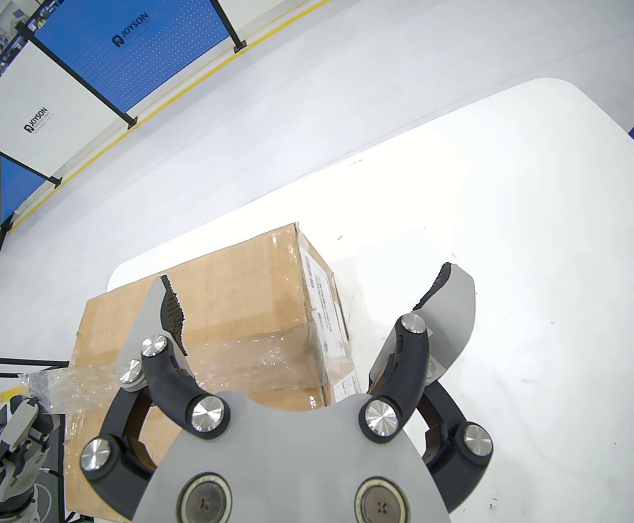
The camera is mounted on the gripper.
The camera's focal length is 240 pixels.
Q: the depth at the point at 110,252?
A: 1.81 metres
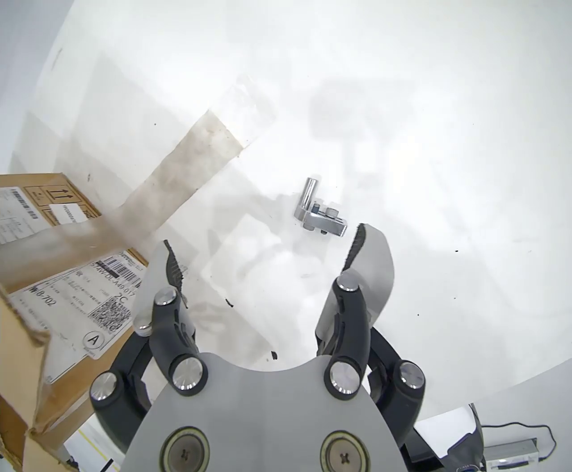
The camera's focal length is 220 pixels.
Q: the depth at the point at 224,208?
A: 0.21 metres
